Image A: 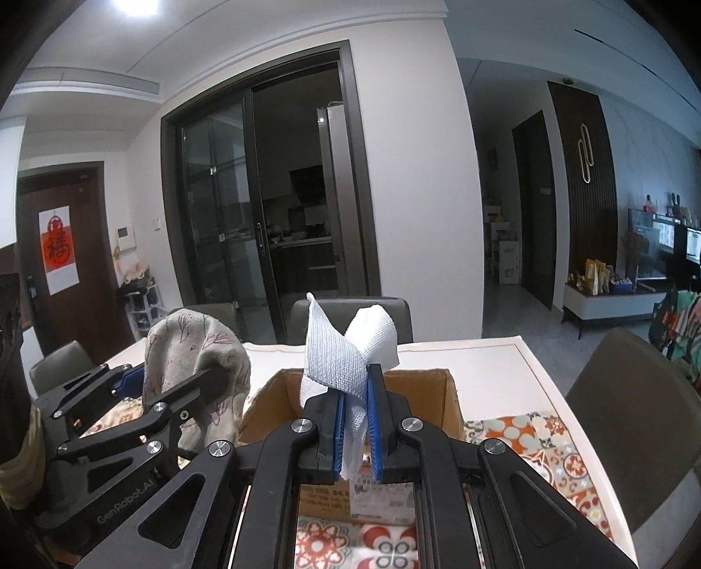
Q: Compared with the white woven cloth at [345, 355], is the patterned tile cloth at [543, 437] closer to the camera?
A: nope
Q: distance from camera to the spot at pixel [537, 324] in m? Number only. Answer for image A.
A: 2.10
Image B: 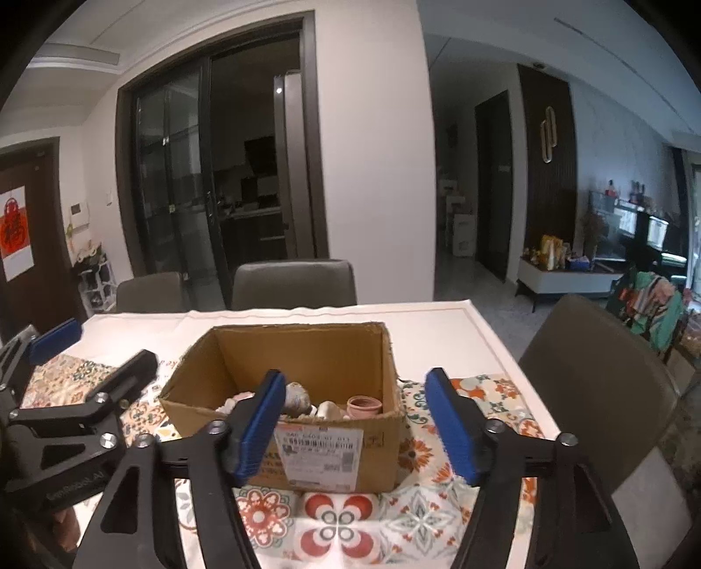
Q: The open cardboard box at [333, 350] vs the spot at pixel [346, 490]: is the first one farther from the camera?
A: yep
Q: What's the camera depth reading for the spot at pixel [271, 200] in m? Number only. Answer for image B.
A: 3.44
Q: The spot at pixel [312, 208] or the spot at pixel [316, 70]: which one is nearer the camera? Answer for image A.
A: spot at pixel [316, 70]
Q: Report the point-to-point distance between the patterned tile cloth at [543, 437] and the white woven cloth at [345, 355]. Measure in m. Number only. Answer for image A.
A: 0.42
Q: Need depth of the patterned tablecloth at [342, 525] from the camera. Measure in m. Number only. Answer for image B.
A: 0.22
